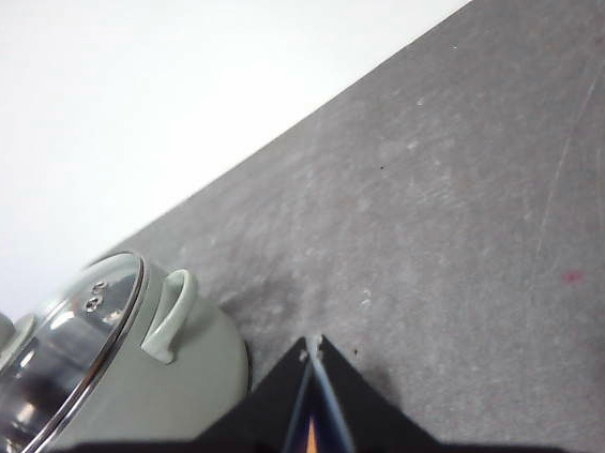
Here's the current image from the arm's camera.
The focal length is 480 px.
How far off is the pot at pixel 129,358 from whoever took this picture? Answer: 32.1cm
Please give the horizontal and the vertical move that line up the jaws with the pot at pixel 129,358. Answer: 12.1cm left, 10.7cm down
